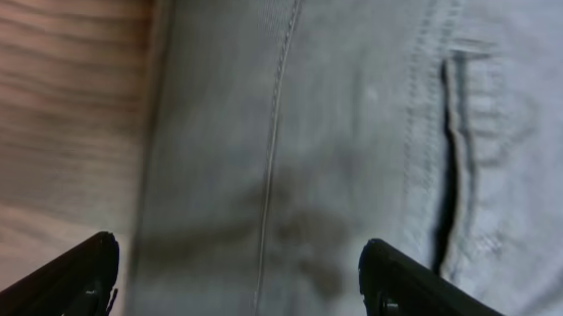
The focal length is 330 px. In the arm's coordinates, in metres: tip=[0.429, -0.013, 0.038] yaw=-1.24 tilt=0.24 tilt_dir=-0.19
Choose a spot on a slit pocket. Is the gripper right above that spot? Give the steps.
Slit pocket: pixel (450, 153)
Where the gripper would land: (227, 186)
Gap right in the picture ≈ 0.098 m
Gap up in the picture ≈ 0.013 m
Picture right, in the arm's axes = (cos(yaw), sin(yaw)) = (cos(-1.24), sin(-1.24)) = (0.325, -0.946)
Picture up, in the arm's axes = (-sin(yaw), cos(yaw)) = (0.946, 0.325)
Move = gap right · picture right + gap up · picture up = 0.098 · (0.325, -0.946) + 0.013 · (0.946, 0.325) = (0.044, -0.088) m
Target = tip + move = (0.429, -0.013) + (0.044, -0.088) = (0.473, -0.101) m
Length of the move = √(0.044² + (-0.088)²) = 0.098 m
Lined up (within 0.02 m)? 0.098 ≥ 0.02, so no
